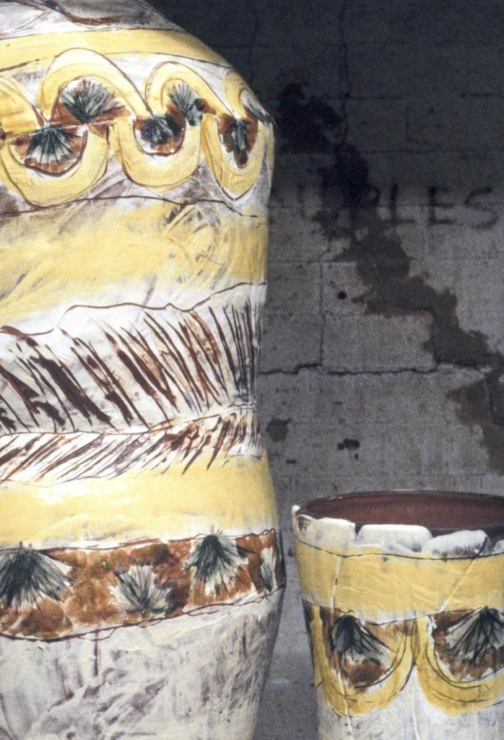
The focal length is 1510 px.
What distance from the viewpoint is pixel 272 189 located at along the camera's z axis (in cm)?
329

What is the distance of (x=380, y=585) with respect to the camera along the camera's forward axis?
2380mm

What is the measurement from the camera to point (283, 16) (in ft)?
10.8

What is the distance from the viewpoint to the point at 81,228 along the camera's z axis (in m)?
2.32

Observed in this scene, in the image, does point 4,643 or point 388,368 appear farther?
point 388,368

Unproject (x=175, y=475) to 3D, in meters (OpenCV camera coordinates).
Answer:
(-0.12, 0.17, 2.39)

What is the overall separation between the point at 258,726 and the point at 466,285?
1.05 meters

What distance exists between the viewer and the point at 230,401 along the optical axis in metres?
2.51

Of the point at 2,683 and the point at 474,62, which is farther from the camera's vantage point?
the point at 474,62

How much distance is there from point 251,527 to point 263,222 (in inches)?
20.2

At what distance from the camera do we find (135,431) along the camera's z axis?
238 cm

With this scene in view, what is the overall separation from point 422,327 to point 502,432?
285mm

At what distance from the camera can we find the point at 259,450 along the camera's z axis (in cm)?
260

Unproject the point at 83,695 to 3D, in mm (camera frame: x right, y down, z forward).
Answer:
(-262, 506, 2318)

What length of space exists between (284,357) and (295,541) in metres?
0.82

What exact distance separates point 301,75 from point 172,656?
1.44 m

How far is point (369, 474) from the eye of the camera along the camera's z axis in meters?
3.28

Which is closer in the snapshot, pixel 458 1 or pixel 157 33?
pixel 157 33

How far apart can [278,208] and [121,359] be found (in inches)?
40.2

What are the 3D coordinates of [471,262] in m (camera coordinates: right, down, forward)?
(0.47, -0.23, 3.29)

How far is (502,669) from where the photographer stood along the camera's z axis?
2.42 metres
